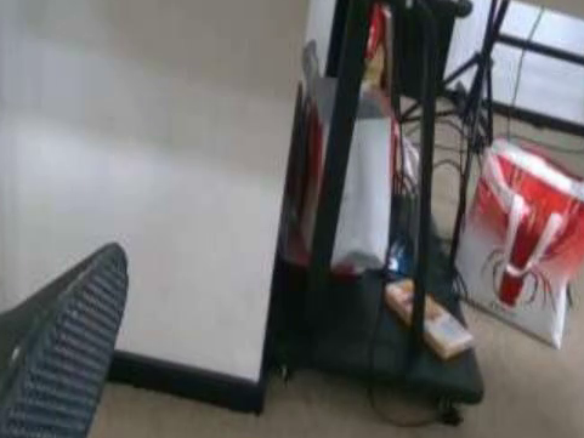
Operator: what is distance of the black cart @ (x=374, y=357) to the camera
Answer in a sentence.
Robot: The black cart @ (x=374, y=357) sits 108.6 centimetres from the camera.
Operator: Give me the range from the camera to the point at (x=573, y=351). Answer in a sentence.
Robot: Looking through the camera, the point at (x=573, y=351) is about 137.9 centimetres away.
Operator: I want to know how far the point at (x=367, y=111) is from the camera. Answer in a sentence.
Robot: Seen from the camera, the point at (x=367, y=111) lies at a depth of 112.3 centimetres.
